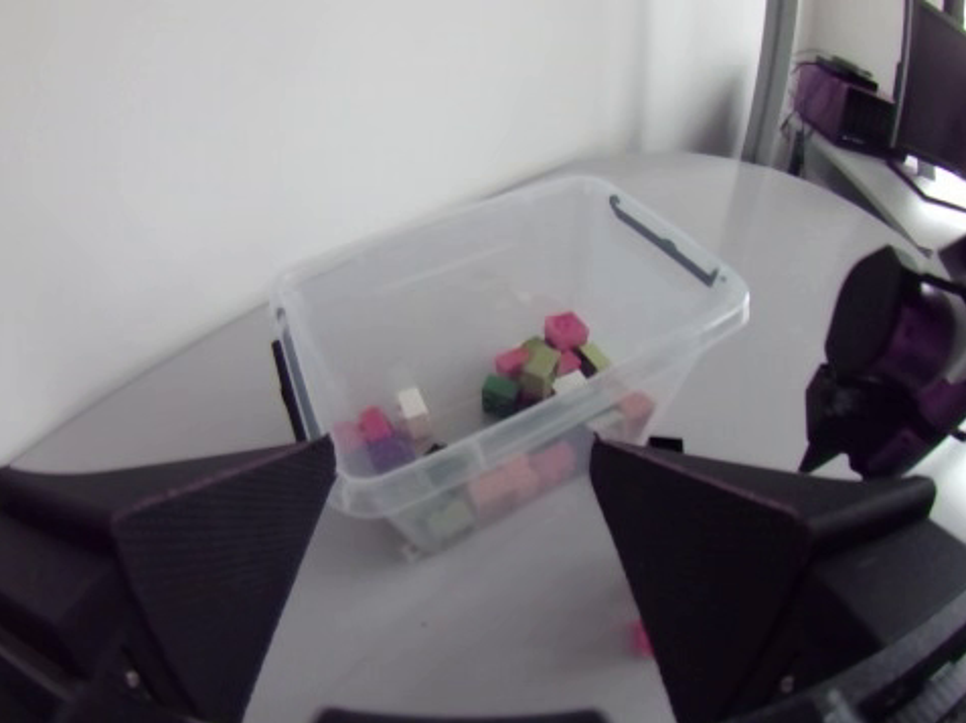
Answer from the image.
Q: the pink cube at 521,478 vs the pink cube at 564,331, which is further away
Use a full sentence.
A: Of the pink cube at 521,478 and the pink cube at 564,331, the more remote from the camera is the pink cube at 564,331.
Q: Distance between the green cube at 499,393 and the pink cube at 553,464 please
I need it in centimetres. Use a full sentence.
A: The estimated distance from the pink cube at 553,464 to the green cube at 499,393 is 9.0 cm.
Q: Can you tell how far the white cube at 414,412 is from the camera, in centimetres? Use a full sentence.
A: The image puts the white cube at 414,412 at a depth of 38.8 cm.
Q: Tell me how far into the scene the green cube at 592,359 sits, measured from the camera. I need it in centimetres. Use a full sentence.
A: The green cube at 592,359 is at a depth of 41.5 cm.
